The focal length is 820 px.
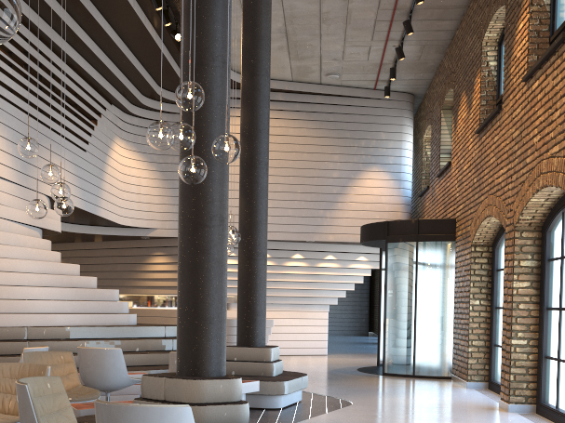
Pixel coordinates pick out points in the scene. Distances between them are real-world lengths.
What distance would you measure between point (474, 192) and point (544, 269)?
315cm

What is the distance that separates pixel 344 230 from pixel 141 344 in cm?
844

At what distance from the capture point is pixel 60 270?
11.6 metres

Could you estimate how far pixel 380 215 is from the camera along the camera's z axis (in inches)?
751

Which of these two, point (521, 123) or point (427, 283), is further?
point (427, 283)

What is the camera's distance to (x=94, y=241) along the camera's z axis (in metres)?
19.8

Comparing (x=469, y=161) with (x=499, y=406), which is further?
(x=469, y=161)

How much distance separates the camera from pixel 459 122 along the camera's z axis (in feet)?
47.6

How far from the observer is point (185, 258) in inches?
238

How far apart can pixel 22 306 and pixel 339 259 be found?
10.6m

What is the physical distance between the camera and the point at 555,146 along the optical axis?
8.44 m

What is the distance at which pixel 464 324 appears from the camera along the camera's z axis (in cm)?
1308

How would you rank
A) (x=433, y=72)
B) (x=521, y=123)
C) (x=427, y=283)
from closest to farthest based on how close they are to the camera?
(x=521, y=123) < (x=427, y=283) < (x=433, y=72)

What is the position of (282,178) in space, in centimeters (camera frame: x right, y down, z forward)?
(-1, -73, 1877)

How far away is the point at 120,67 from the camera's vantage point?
1565 centimetres

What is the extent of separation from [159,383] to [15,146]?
21.8 ft

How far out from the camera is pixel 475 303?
1271 centimetres

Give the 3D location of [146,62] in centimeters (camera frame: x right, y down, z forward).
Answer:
(-257, -277, 1600)

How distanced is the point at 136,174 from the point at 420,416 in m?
10.4

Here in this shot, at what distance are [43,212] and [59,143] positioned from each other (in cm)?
698

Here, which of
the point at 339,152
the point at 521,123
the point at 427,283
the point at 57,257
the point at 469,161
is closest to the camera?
the point at 521,123

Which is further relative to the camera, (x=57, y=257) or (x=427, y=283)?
(x=427, y=283)

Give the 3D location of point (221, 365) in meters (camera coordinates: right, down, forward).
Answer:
(-0.45, 1.14, 6.00)
